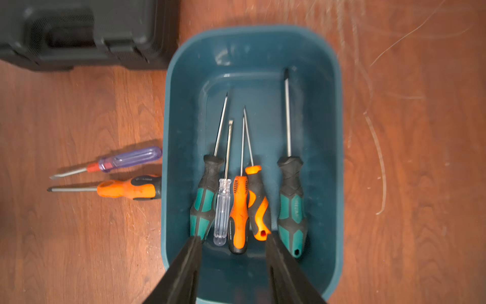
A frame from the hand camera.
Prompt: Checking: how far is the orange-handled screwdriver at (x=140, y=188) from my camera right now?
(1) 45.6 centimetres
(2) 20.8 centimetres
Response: 2

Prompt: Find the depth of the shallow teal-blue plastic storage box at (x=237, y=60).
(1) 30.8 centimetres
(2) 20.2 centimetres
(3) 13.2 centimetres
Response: 2

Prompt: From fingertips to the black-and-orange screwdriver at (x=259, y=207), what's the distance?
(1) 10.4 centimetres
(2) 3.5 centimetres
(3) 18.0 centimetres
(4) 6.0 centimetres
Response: 1

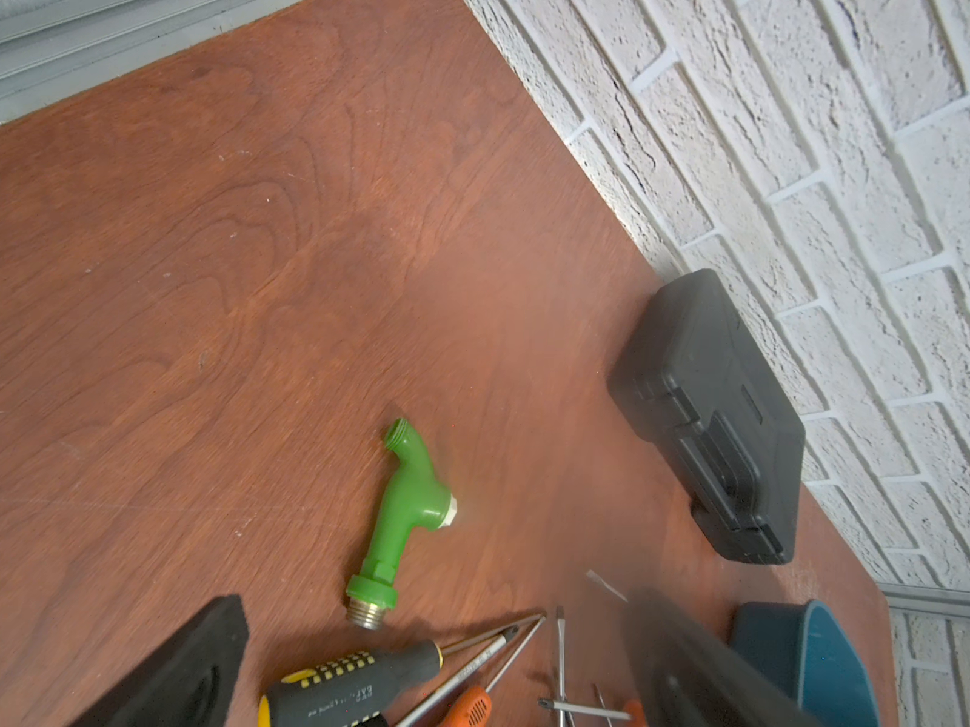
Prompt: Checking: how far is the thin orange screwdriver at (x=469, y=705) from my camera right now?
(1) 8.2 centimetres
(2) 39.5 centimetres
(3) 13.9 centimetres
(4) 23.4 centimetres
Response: 4

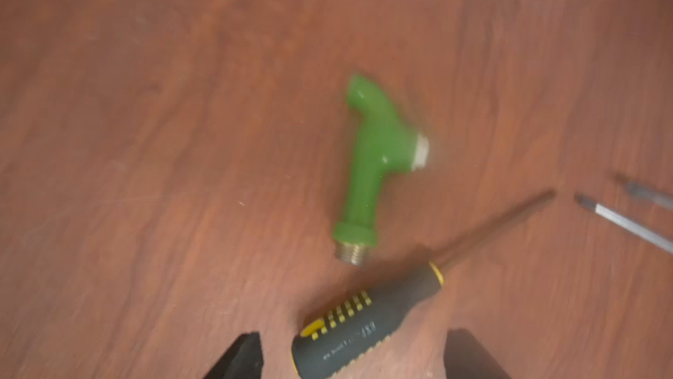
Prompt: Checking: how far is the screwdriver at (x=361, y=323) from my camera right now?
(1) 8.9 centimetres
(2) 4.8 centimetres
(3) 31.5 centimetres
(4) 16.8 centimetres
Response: 4

